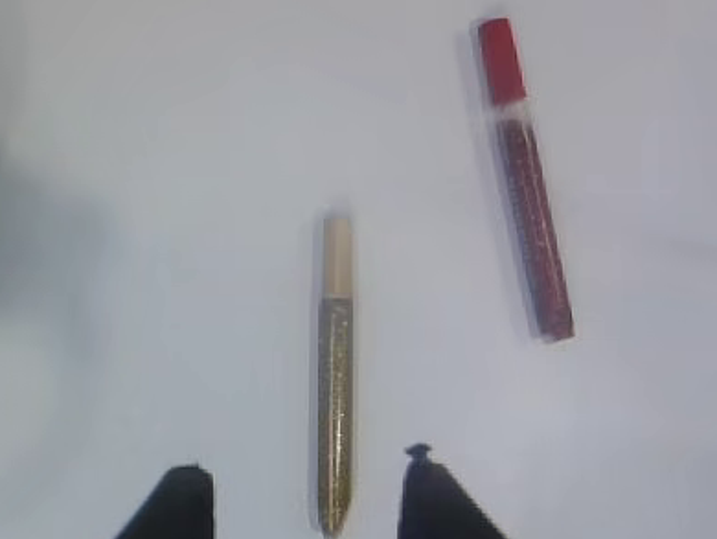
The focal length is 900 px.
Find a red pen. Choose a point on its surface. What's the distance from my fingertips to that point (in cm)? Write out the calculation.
Where the fingertips would meet: pixel (306, 530), depth ≈ 12.0 cm
Red pen: pixel (499, 50), depth ≈ 35.8 cm
Forward = object depth − fingertip depth = 35.8 − 12.0 = 23.8 cm
Right of the fingertips ≈ 8.0 cm
Down from the fingertips ≈ -12.7 cm
Straight-line distance = √(forward² + right² + down²) = √(23.8² + 8.0² + (-12.7)²) = 28.1 cm
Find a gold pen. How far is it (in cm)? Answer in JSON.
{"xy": [335, 317], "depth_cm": 35.8}
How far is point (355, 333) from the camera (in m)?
0.370
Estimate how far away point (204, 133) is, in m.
0.364
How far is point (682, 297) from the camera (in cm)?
37.5
